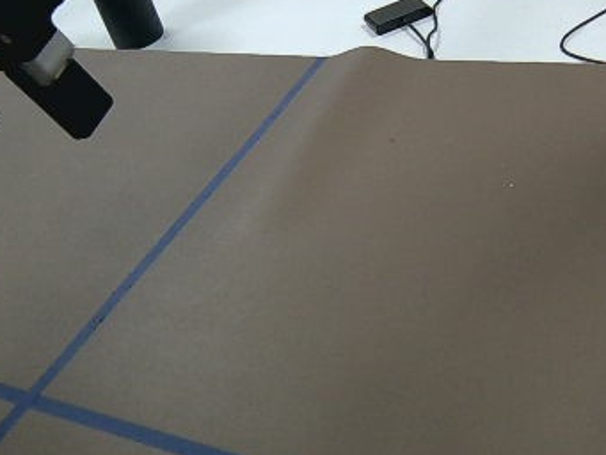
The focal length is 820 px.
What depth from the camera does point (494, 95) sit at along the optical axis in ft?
2.064

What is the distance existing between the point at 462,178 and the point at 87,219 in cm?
29.2

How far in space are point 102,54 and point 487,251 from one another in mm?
543

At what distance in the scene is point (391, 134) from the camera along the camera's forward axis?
24.71 inches

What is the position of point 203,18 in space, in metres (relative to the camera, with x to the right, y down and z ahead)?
(-0.137, -0.290, 1.159)

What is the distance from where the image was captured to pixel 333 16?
105.8 cm

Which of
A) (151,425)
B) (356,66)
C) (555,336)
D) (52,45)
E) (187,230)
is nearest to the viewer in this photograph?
(52,45)

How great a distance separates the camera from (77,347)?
0.540 meters

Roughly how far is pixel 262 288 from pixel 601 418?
0.757 feet

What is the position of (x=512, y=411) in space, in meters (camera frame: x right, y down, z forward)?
(0.106, 0.093, 0.407)

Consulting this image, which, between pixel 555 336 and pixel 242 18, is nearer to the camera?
pixel 555 336

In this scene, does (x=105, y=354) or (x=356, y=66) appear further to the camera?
(x=356, y=66)

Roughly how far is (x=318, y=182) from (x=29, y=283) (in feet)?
0.723

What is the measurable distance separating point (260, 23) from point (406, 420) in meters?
0.780

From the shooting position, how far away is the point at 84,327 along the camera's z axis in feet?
1.811

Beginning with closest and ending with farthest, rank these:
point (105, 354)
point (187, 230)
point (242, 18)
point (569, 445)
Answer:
point (569, 445) < point (105, 354) < point (187, 230) < point (242, 18)

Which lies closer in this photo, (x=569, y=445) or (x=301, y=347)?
(x=569, y=445)

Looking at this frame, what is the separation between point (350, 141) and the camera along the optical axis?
63.5 cm

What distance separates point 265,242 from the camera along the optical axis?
0.567 meters

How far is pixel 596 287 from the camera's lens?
1.485ft

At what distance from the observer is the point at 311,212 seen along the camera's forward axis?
1.901ft

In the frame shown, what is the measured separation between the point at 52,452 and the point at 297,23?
0.725 m

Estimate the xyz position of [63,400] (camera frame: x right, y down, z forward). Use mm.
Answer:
(-144, 105, 507)
